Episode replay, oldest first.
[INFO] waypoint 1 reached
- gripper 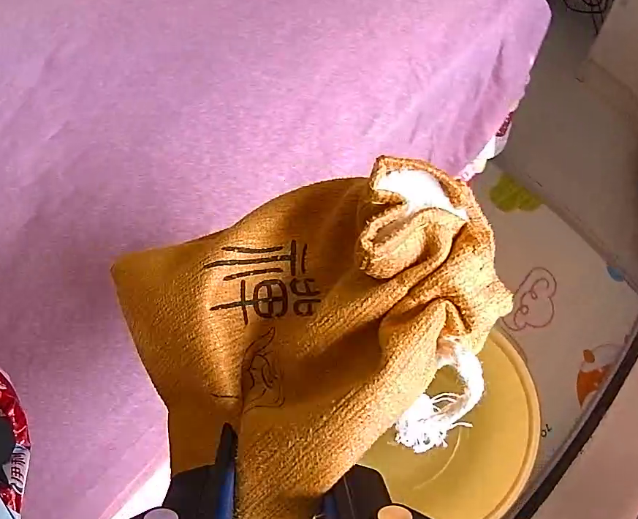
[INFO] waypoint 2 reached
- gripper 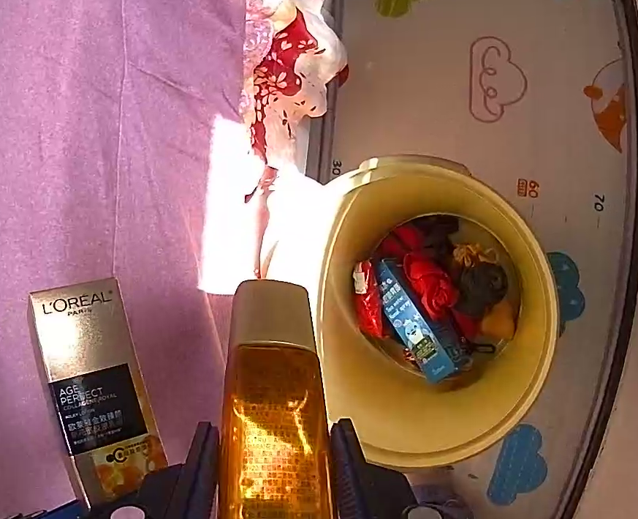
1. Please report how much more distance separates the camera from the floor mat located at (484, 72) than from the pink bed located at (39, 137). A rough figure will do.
36 cm
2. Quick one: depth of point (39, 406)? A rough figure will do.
26 cm
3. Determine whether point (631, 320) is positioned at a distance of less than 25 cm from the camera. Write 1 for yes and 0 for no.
0
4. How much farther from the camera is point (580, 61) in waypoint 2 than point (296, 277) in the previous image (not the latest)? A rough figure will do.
43 cm
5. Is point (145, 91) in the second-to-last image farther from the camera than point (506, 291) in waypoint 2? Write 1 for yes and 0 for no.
0
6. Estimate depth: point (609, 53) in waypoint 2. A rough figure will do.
53 cm
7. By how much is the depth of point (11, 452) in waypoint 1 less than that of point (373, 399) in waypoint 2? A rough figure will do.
40 cm
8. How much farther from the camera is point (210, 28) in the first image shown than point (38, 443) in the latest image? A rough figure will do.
7 cm
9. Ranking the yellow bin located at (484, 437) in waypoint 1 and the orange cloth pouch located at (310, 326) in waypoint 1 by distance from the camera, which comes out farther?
The yellow bin
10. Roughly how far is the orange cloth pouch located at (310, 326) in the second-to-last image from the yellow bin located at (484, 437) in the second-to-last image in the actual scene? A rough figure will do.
57 cm
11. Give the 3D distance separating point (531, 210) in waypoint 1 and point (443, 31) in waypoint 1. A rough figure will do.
59 cm
